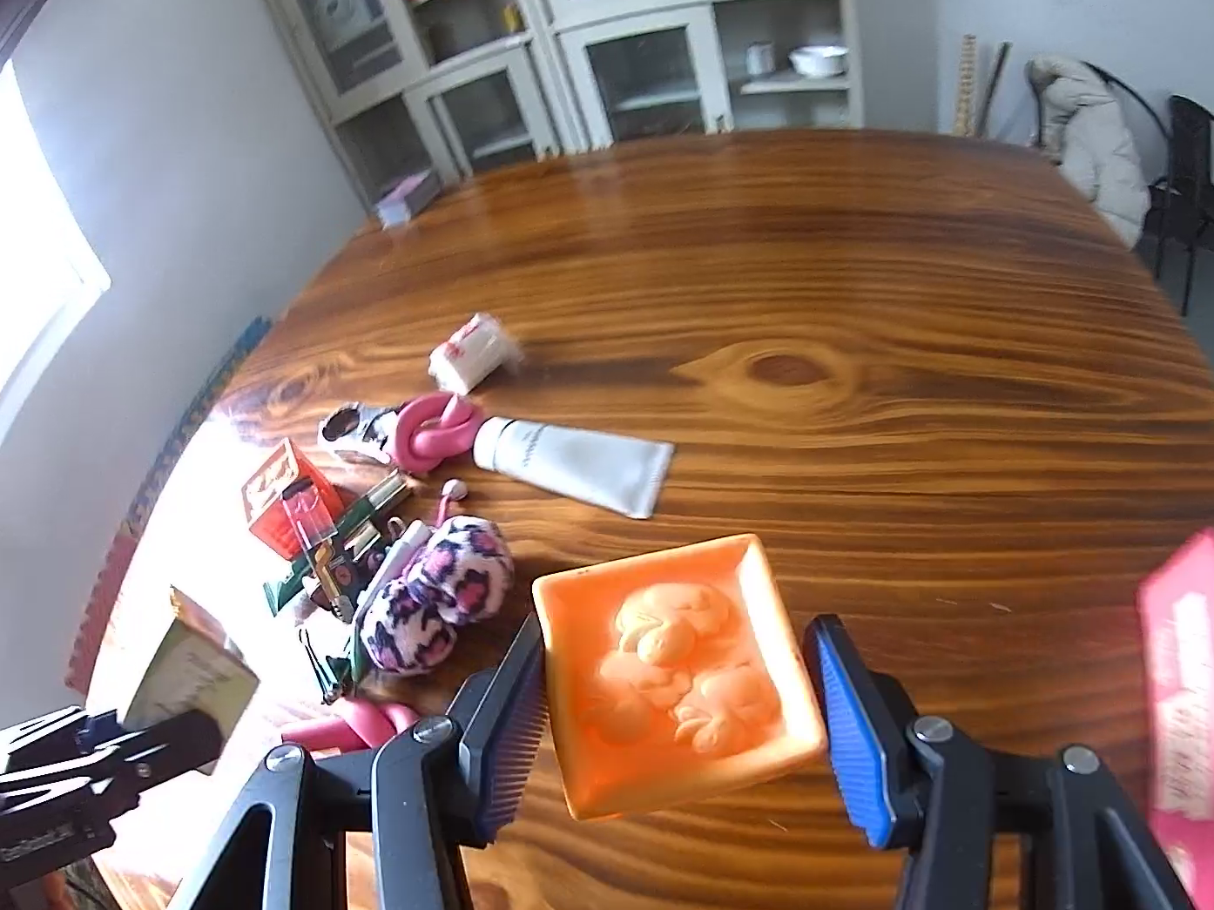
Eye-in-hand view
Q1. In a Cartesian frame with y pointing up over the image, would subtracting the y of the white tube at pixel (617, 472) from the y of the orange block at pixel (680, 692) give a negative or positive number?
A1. Negative

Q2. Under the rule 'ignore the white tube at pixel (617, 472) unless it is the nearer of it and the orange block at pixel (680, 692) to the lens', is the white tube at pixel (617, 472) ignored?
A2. Yes

